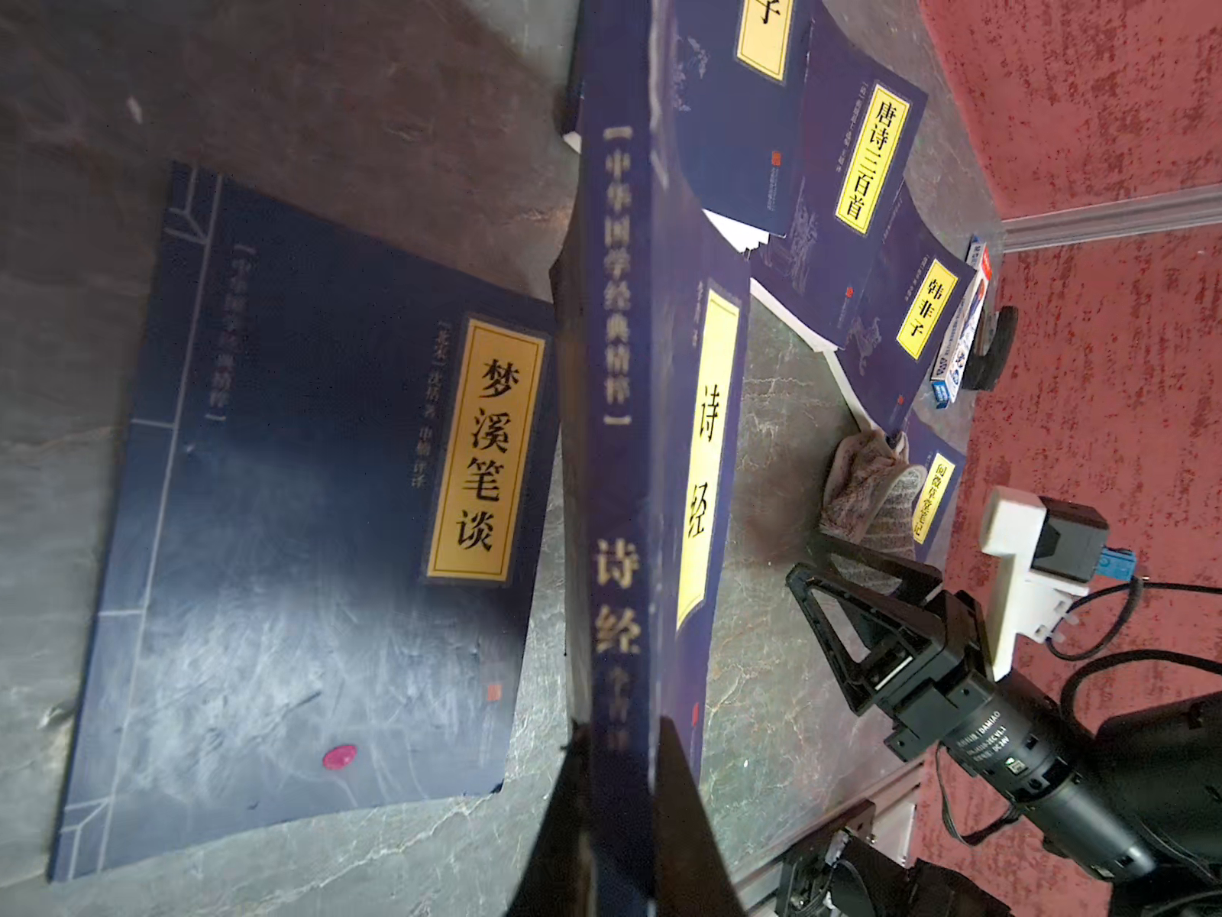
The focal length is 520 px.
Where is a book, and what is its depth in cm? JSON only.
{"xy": [308, 651], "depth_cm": 17.9}
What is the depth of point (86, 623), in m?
0.14
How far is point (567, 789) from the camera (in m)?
0.08
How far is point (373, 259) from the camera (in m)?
0.17
